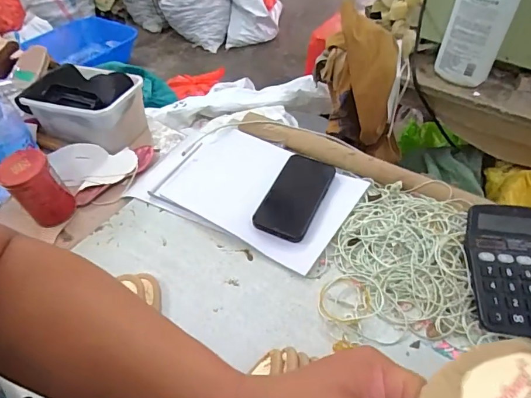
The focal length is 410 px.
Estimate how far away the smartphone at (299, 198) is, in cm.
58.8
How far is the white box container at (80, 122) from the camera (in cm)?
73.6
